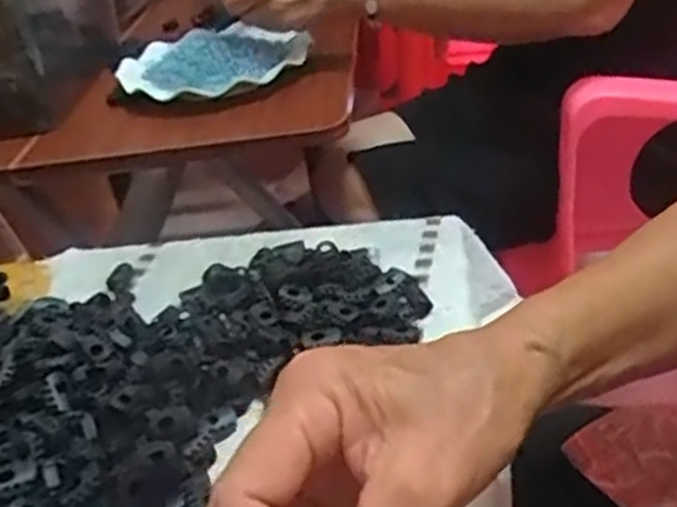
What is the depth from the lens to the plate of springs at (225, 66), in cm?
80.4
